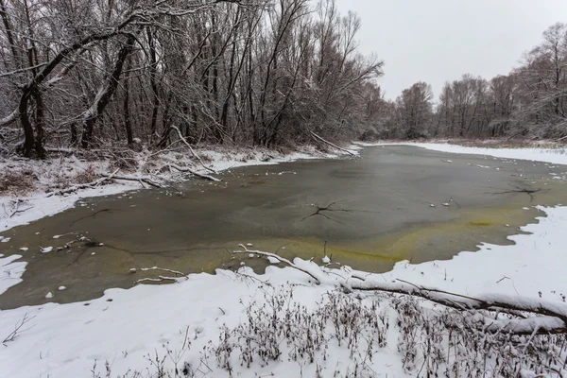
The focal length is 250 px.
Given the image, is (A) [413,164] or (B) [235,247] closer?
(B) [235,247]

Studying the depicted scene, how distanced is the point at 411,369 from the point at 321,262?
2.16 meters

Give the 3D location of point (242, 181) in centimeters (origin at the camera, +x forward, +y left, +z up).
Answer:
(1064, 172, 30)

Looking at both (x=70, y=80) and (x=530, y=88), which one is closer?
(x=70, y=80)

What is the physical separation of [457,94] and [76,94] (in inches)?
2719

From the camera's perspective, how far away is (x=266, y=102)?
64.3 ft

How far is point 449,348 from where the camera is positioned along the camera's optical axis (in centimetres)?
208

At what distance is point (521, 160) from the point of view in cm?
1720

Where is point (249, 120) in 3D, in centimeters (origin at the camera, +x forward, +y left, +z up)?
(1991, 263, 536)

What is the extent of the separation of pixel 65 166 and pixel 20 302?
7.11m

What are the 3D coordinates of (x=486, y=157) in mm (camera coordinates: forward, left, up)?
(19547, -15584, 2434)

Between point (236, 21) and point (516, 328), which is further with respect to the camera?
point (236, 21)

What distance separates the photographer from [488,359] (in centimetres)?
207

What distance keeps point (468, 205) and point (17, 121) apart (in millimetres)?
14541

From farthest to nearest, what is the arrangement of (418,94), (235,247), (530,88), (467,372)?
(418,94)
(530,88)
(235,247)
(467,372)

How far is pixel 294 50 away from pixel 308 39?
55.4 inches

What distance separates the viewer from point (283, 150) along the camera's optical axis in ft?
65.6

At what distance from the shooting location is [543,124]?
89.1 ft

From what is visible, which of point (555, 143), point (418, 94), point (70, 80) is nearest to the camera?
point (70, 80)

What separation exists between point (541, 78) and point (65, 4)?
1595 inches

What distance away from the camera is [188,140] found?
1571 cm

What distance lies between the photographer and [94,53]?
862cm

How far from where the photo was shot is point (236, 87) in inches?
784
